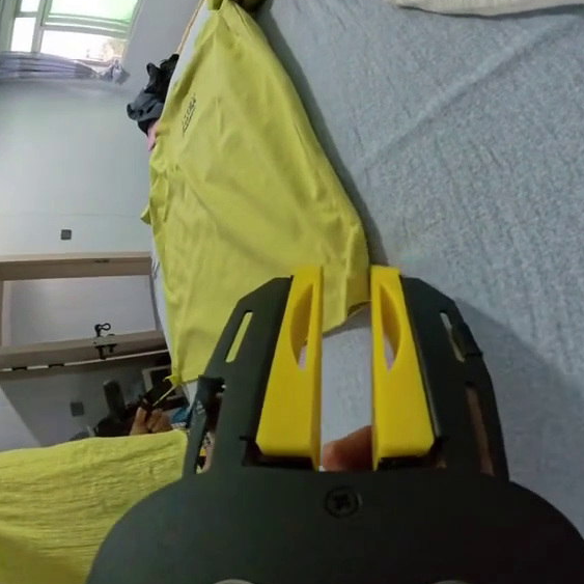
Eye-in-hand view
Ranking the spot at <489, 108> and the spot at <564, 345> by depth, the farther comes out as the spot at <489, 108>.
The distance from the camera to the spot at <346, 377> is 28.8 centimeters.
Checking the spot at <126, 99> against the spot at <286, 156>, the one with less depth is the spot at <286, 156>.
